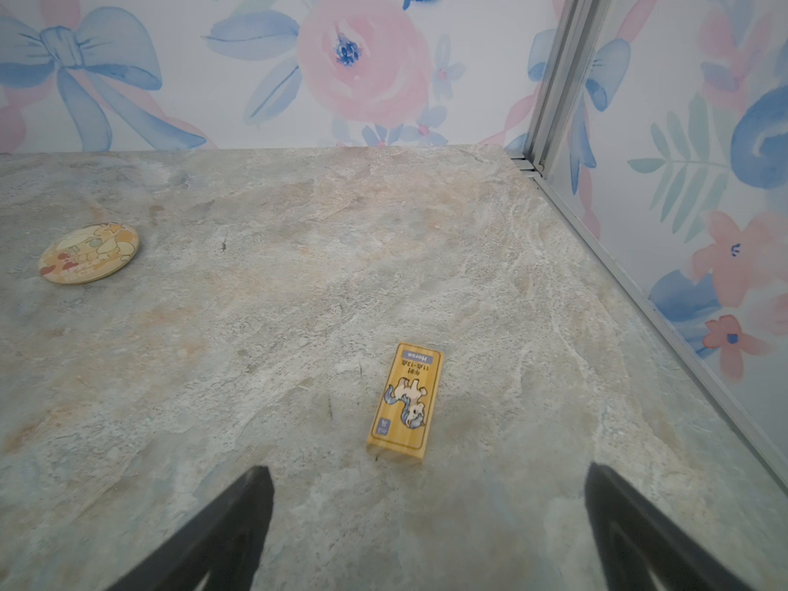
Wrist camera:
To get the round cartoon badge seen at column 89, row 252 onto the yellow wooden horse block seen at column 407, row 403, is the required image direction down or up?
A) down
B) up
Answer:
A
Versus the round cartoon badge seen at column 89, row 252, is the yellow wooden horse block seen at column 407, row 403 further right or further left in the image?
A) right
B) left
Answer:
A
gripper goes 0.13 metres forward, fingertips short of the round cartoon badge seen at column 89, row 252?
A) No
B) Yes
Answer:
B
